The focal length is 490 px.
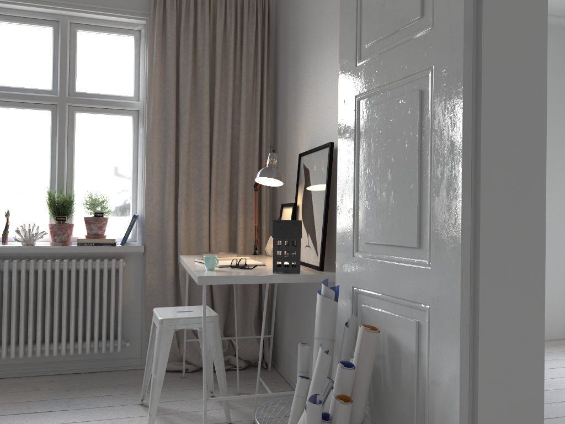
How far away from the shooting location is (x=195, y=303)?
10.7ft

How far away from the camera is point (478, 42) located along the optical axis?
54.5 inches

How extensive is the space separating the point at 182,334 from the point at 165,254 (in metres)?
0.55

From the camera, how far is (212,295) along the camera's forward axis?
11.0 feet

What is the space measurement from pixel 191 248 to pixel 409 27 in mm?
2145

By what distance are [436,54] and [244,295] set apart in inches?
87.3

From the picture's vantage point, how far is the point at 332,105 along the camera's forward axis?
245 cm

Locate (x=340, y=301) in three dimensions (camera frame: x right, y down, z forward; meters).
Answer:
(0.23, 0.36, 1.91)

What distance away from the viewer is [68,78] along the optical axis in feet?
10.7

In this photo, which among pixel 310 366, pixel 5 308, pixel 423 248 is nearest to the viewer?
pixel 423 248

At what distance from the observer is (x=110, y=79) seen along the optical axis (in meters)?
3.37

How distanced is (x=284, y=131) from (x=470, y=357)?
218 cm

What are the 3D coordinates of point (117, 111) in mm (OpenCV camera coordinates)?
(-1132, -680, 3363)

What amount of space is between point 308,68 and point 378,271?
5.04 ft

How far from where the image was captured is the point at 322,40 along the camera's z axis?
2609mm

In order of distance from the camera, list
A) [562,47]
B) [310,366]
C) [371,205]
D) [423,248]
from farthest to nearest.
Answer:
[562,47], [310,366], [371,205], [423,248]

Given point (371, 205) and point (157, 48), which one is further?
point (157, 48)

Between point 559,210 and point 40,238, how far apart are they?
4129 millimetres

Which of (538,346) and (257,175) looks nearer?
(538,346)

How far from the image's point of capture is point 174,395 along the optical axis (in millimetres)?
2796

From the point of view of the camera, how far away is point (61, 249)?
309 centimetres

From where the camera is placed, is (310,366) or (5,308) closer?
(310,366)

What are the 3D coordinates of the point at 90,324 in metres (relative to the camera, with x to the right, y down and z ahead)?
(-1.23, 0.73, 3.13)
